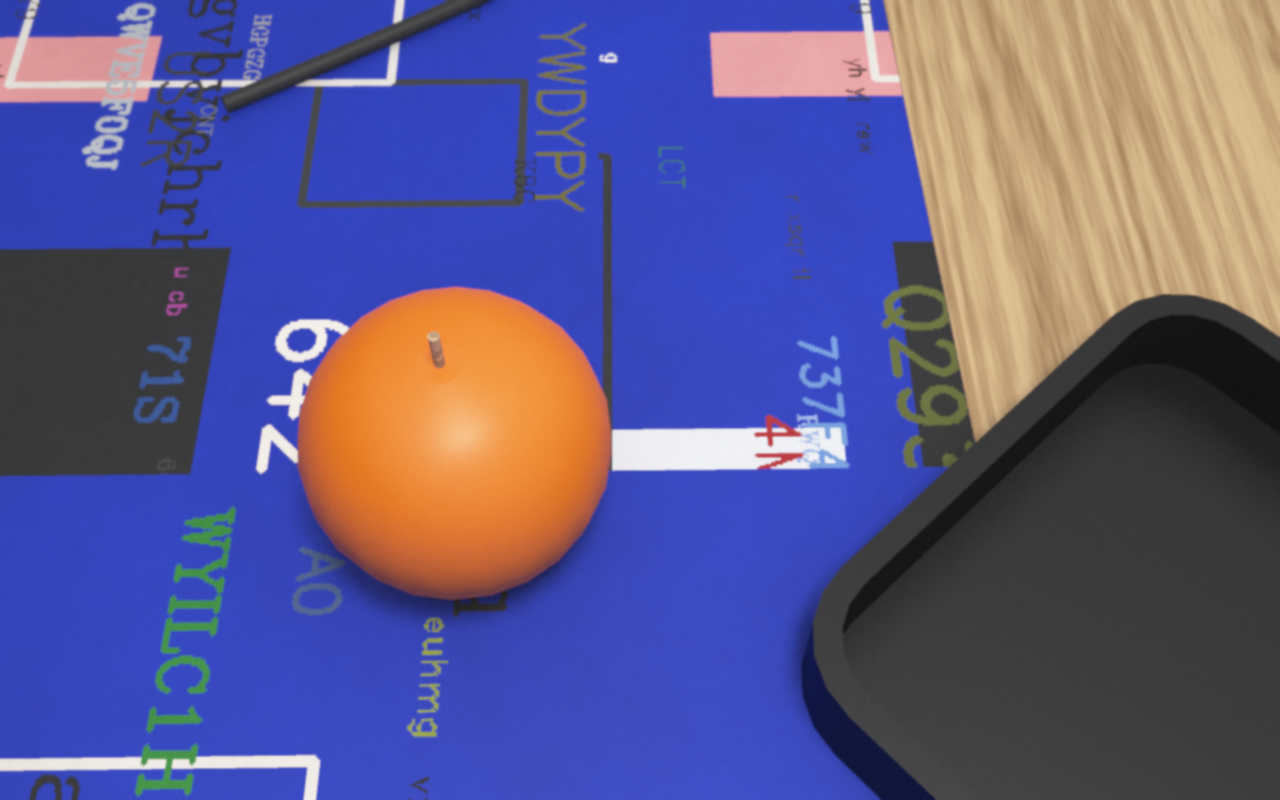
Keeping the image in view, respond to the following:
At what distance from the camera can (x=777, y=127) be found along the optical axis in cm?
41.8

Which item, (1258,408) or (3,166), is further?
(3,166)

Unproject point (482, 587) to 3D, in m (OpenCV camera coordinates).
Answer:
(-0.035, 0.041, 0.306)

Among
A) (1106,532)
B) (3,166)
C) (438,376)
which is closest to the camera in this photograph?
(438,376)

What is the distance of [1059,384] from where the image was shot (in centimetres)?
33.8

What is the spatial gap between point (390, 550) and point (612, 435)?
83 millimetres

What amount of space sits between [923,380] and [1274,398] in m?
0.087

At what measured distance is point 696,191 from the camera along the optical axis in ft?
1.327

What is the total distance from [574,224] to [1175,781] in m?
0.212

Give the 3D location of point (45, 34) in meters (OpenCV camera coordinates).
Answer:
(-0.187, -0.115, 0.438)

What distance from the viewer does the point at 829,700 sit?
0.983 feet

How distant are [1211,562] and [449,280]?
8.31 inches

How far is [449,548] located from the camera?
11.52 inches

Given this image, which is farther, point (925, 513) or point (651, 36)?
point (651, 36)

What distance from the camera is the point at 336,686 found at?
12.77 inches

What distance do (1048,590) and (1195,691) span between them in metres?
0.039

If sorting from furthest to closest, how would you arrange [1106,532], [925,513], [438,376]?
[1106,532]
[925,513]
[438,376]

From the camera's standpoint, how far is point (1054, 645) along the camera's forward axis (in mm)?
326

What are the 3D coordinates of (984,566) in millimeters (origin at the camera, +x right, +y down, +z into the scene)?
(83, 40, 337)

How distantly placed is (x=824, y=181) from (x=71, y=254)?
0.708ft

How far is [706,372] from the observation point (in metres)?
0.371

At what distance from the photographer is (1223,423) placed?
359 millimetres
